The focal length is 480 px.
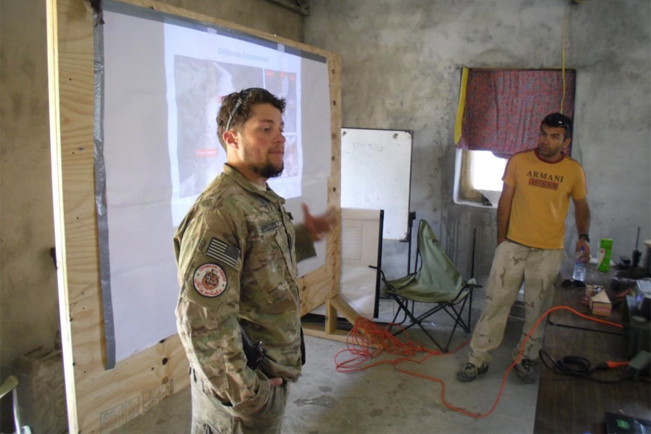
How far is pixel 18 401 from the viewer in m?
2.28

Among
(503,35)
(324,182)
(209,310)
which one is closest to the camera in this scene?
(209,310)

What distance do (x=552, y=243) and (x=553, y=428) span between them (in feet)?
6.10

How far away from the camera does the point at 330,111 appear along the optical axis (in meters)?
3.11

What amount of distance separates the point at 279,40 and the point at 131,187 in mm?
1218

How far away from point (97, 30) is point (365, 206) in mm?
2947

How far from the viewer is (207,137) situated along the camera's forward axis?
6.92ft

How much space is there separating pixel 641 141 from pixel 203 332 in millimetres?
3515

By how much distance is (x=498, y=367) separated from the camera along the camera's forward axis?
10.4 feet

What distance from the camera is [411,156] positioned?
400 cm

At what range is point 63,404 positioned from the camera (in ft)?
7.80

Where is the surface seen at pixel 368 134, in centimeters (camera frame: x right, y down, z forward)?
(37, -71, 412)

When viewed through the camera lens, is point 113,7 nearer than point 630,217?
Yes

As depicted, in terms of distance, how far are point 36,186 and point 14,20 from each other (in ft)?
2.46

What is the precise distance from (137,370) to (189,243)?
0.87 meters

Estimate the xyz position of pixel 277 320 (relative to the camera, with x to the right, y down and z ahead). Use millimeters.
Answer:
(-145, 314, 1467)

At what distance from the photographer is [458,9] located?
3889 mm

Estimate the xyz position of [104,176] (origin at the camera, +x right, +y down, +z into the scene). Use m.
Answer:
(-0.76, -0.14, 1.65)

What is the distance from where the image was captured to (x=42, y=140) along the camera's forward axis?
2312 millimetres

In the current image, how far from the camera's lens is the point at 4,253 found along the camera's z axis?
222cm

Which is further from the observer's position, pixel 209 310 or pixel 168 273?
pixel 168 273

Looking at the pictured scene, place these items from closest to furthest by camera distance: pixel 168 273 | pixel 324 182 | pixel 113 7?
pixel 113 7 → pixel 168 273 → pixel 324 182
